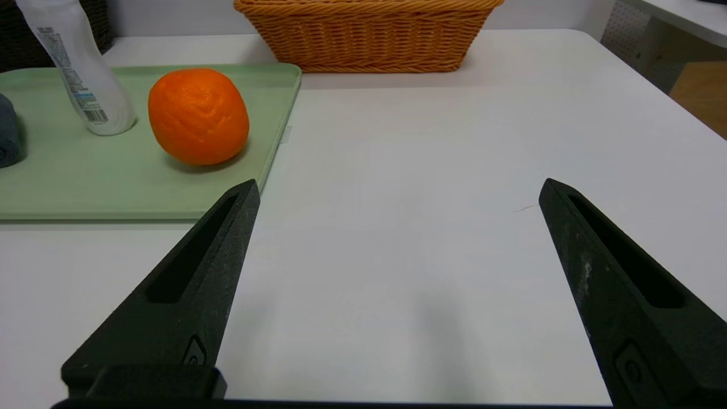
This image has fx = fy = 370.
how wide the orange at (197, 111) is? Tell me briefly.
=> Close to 69mm.
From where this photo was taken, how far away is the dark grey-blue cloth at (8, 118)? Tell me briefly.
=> 326mm or so.
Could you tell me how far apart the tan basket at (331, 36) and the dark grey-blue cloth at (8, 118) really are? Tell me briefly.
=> Looks like 312mm.
